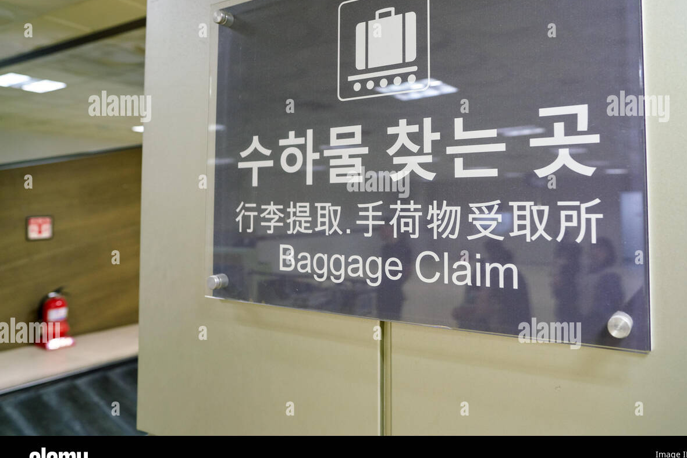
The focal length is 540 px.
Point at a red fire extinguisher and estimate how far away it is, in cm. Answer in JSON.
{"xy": [53, 322], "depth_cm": 431.5}
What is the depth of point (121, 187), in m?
5.17
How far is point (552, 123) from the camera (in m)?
0.97
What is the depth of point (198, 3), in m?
1.45
